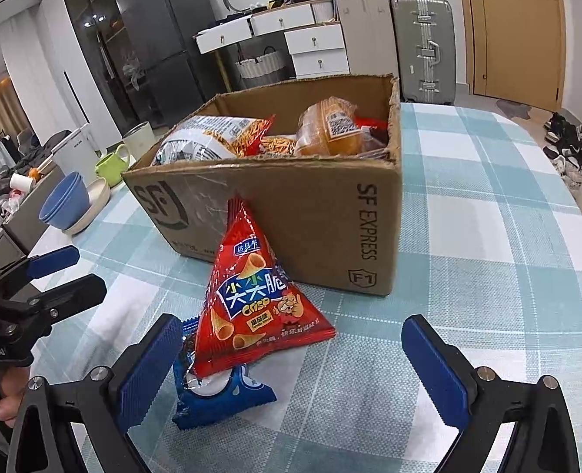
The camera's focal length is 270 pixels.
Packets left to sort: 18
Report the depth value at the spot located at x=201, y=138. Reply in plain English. Around 6.8 inches.
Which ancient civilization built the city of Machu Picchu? The Inca built Machu Picchu.
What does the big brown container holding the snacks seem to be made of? It seems to be made of cardboard.
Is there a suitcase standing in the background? Yes, a grey one.
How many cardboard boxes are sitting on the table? There is one cardboard box on the table.
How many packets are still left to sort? There are 18 packets left to sort.
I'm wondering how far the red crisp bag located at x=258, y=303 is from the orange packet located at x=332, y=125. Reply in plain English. 4.2 inches or so.
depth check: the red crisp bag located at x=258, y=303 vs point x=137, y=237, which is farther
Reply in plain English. Point x=137, y=237 is the more distant one.
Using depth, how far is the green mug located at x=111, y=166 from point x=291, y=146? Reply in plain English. It's about 28.7 inches.
